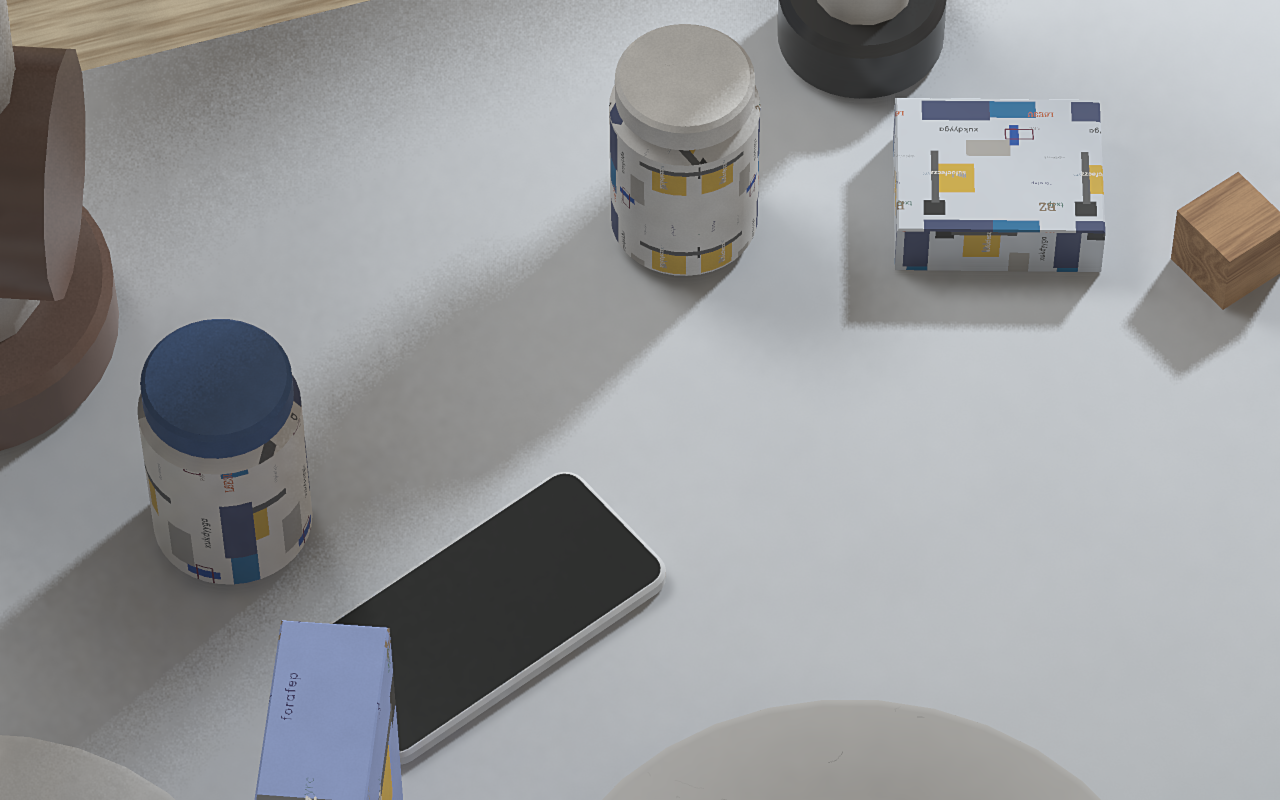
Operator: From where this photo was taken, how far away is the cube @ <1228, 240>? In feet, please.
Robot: around 7.1 ft
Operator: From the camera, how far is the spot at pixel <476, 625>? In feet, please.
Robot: around 6.8 ft
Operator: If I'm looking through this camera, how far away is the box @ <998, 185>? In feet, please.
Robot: around 7.2 ft
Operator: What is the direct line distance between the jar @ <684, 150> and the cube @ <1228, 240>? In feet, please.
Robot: around 0.8 ft
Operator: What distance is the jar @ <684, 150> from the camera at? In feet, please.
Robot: around 7.0 ft
